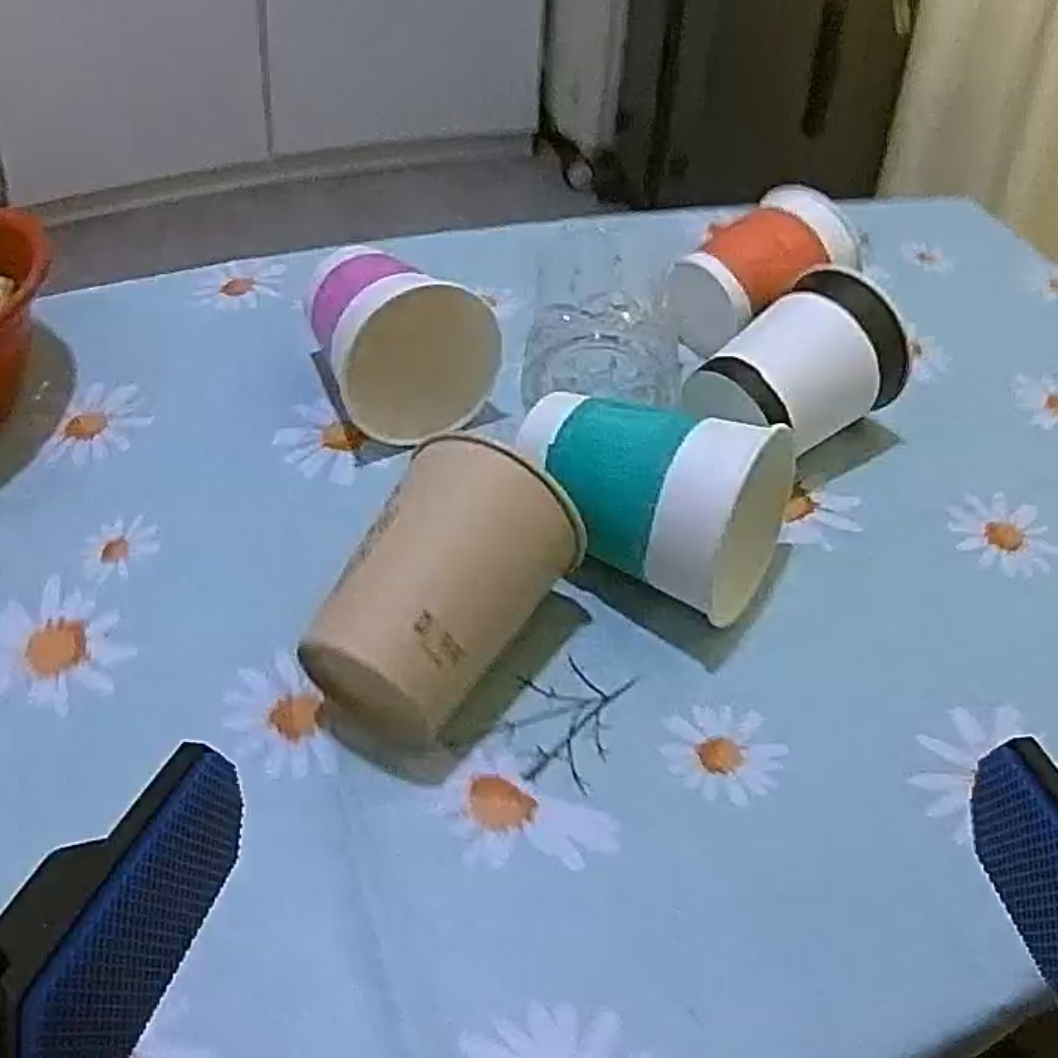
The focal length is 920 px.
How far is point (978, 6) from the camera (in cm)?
110.9
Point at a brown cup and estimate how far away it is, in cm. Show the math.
Location: (440, 592)
Edges: (356, 721), (526, 460)
Apparent size = sqrt((526 - 356)^2 + (721 - 460)^2) = 311 px
Physical size ≈ 10.1 cm
Distance from the camera = focal length * physical size / apparent size = 920 * 10.1 / 311 = 29.9 cm
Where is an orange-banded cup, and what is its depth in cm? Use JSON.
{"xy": [763, 257], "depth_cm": 44.6}
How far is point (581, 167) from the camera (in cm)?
159.0
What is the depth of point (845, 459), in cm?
42.2
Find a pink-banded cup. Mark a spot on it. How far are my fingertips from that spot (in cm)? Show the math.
Where the fingertips would meet: at (610, 736), depth ≈ 13.1 cm
Pink-banded cup: at (403, 353), depth ≈ 37.4 cm
Ahead = object depth - fingertip depth = 37.4 - 13.1 = 24.3 cm
Right of the fingertips ≈ -8.7 cm
Down from the fingertips ≈ -9.4 cm
Straight-line distance = sqrt(ahead^2 + right^2 + down^2) = sqrt(24.3^2 + (-8.7)^2 + (-9.4)^2) = 27.5 cm
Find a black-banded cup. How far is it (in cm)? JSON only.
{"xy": [808, 368], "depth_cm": 38.0}
